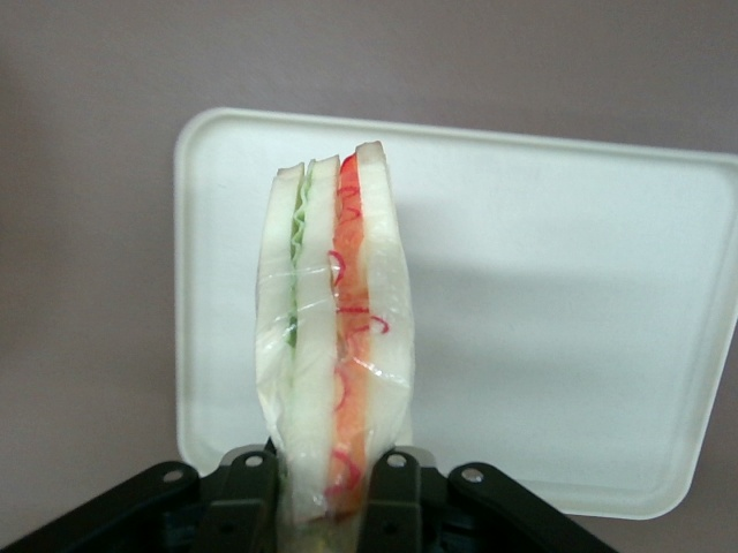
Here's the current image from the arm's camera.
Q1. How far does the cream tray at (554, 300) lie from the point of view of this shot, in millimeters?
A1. About 310 millimeters.

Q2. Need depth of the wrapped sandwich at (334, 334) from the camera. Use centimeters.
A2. About 13.6 centimeters.

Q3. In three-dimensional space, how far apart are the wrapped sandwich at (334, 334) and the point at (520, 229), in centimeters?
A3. About 20.5 centimeters.

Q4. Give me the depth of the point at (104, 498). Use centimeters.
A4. About 10.1 centimeters.

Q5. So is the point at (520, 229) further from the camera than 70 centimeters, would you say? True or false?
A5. False.

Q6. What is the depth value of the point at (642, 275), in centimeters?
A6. About 30.5 centimeters.

